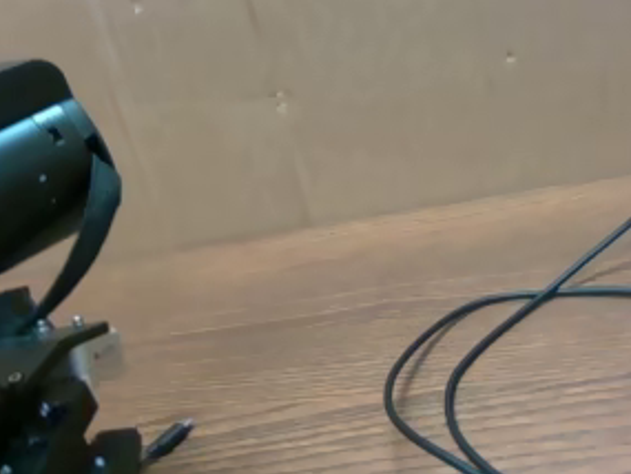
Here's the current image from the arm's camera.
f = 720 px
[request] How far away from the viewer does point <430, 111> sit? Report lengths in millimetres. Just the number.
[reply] 601
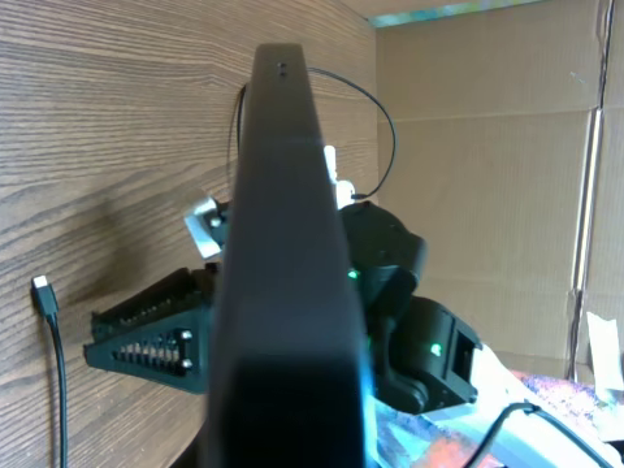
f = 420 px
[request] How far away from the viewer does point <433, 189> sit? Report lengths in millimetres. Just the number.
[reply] 1017
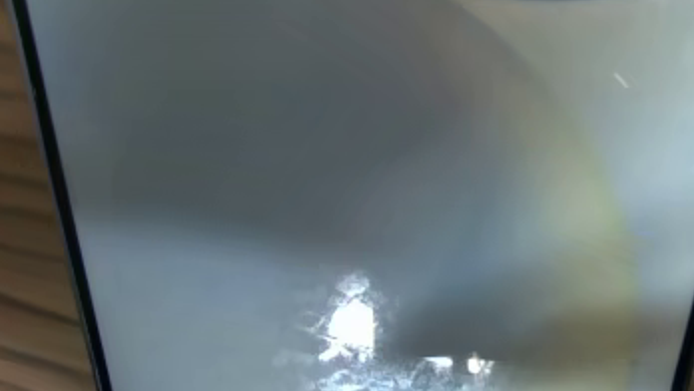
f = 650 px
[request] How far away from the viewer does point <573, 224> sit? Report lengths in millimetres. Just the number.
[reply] 66
